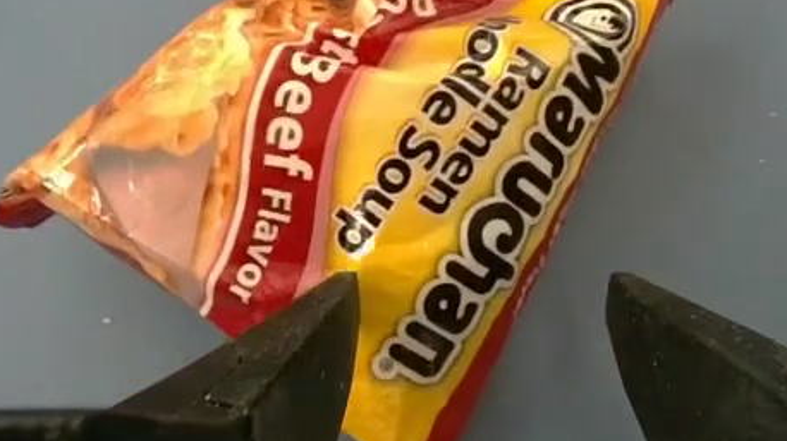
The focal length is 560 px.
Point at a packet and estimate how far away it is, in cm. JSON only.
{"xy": [354, 127], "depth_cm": 10.3}
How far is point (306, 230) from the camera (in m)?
0.104
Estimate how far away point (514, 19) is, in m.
0.115
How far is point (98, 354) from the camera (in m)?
0.137
